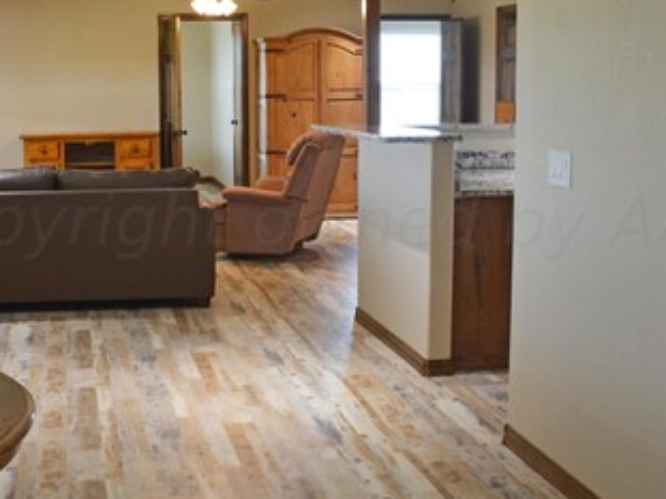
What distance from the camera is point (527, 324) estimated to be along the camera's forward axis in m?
3.94

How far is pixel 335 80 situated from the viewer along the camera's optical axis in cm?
1019

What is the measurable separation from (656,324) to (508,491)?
0.87m

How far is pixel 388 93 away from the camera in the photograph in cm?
1068

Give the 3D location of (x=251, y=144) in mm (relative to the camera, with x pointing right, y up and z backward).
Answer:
(-776, 1000, -10364)

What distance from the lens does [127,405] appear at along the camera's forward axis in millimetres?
4486

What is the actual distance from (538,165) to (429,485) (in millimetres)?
1129

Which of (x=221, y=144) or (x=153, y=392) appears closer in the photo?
(x=153, y=392)

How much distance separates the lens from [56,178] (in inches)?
244

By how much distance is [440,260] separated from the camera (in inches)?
194

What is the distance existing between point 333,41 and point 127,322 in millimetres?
4859

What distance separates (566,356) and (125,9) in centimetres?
739

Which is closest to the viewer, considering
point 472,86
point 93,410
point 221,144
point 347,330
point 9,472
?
point 9,472

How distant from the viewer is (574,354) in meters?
3.60

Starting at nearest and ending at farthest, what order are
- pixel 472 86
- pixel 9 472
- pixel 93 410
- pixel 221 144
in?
pixel 9 472 → pixel 93 410 → pixel 472 86 → pixel 221 144

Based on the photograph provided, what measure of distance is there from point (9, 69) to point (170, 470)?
7.04m

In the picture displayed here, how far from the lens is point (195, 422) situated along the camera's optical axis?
4.28m

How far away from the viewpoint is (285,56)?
10.0m

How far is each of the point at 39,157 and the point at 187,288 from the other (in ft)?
13.7

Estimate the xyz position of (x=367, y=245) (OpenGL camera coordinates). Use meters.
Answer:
(0.18, 0.02, -5.88)

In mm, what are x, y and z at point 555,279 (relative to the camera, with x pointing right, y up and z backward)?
(724, -97, -3710)

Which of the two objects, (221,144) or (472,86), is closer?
(472,86)

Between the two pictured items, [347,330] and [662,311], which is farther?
[347,330]
